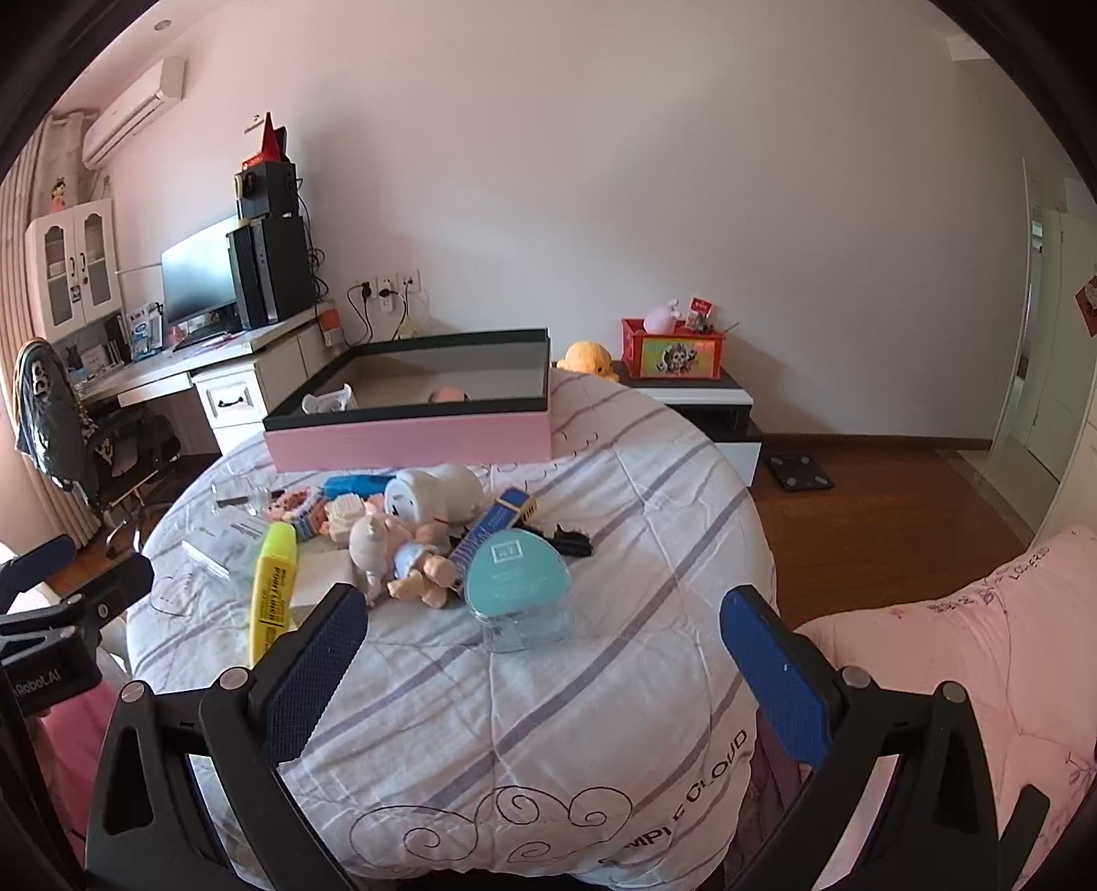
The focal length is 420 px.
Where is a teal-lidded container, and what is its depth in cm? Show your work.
Pixel: (515, 582)
Endpoints: (466, 602), (569, 575)
Span in pixels = √((569 - 466)² + (602 - 575)²) = 106 px
Actual span ≈ 5.1 cm
Distance from the camera = focal length × actual span / span in pixels = 420 × 5.1 / 106 = 20.2 cm
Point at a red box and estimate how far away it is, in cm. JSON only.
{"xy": [683, 354], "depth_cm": 129.6}
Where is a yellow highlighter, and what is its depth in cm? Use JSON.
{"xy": [275, 567], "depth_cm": 21.3}
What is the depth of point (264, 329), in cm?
107.3
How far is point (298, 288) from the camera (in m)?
1.21
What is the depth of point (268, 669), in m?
0.07
